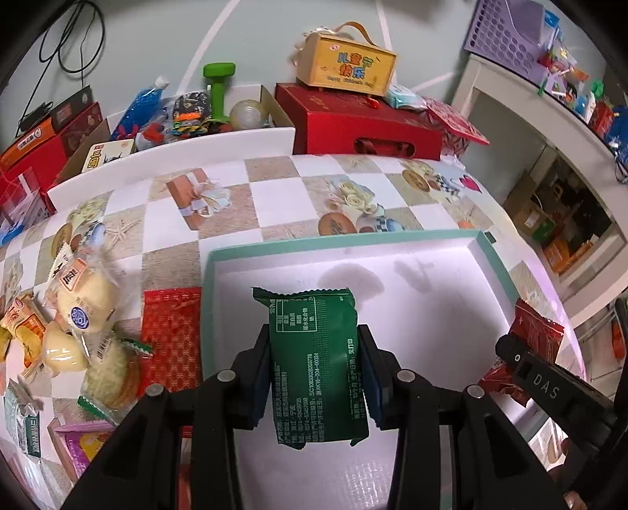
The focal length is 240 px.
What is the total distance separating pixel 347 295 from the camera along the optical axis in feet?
0.377

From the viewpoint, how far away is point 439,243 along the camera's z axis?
239mm

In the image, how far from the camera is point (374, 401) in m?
0.077

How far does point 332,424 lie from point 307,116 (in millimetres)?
401

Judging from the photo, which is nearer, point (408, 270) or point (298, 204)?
point (408, 270)

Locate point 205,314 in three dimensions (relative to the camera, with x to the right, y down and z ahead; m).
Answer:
(-0.073, 0.031, 0.151)

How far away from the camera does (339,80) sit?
41.5cm

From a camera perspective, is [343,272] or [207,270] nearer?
[207,270]

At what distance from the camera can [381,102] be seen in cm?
46.9

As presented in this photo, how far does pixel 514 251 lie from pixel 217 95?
0.627 m

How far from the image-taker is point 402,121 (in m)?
0.405

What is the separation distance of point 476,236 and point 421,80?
636 millimetres

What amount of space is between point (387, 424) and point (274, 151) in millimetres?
339

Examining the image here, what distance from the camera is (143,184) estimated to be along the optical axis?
0.770 feet

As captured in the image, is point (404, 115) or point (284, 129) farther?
point (404, 115)

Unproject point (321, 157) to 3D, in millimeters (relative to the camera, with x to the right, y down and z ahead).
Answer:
(12, -158, 313)

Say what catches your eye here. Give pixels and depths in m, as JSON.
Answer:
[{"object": "dark green packet", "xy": [318, 365], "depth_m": 0.098}, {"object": "tray", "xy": [495, 259], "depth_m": 0.220}]

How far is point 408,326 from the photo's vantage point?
7.51 inches
